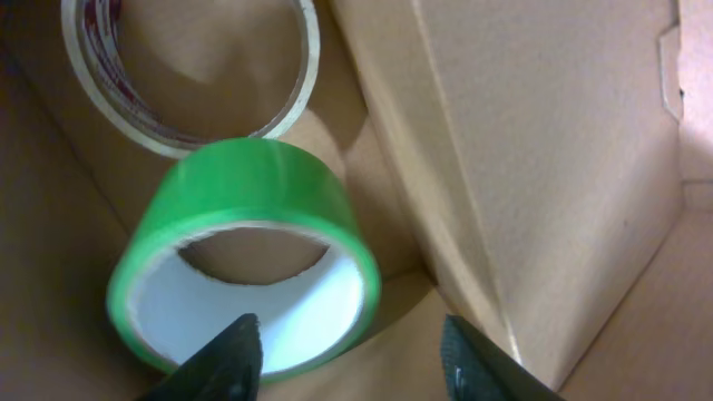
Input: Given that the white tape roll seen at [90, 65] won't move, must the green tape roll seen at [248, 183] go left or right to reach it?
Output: Left
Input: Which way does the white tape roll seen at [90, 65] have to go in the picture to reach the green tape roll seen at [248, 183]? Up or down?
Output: Down
